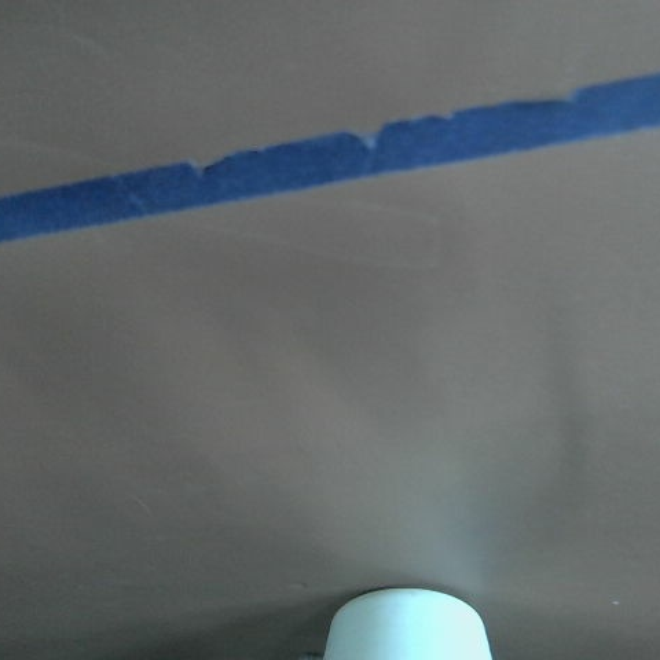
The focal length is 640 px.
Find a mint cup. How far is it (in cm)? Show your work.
Location: (388, 624)
Edges: (332, 624), (483, 624)
Apparent size = 483 − 332 = 151 px
Actual size ≈ 5.5 cm
Distance = focal length × actual size ÷ apparent size = 640 × 5.5 ÷ 151 = 23.3 cm
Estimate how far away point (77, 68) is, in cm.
10.8
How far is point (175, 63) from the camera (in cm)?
10.7
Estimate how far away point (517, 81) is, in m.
0.108
